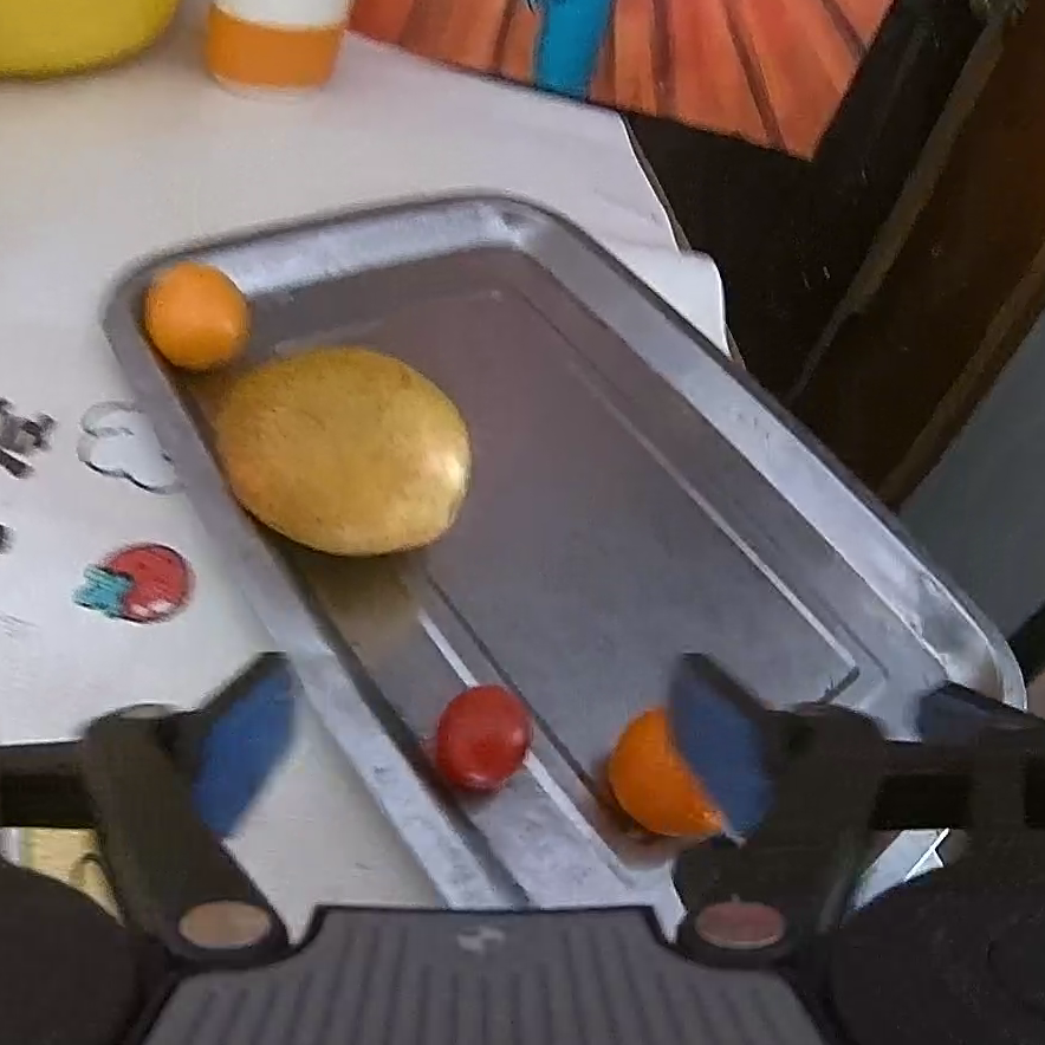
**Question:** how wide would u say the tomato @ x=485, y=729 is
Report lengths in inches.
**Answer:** Probably around 0.9 inches.

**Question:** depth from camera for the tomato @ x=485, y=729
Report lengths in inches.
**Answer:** Roughly 7.6 inches from the viewpoint.

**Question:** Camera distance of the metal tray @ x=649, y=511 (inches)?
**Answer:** Roughly 11.2 inches.

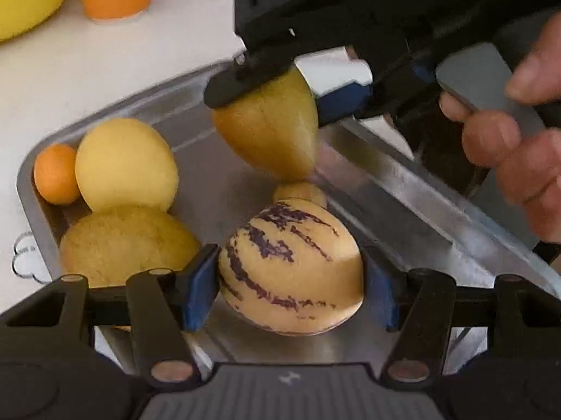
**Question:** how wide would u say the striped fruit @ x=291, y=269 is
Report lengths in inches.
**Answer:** Probably around 1.8 inches.

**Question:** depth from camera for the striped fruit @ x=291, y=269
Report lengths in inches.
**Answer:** Roughly 4.8 inches from the viewpoint.

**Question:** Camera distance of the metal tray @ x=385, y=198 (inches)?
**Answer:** Roughly 9.2 inches.

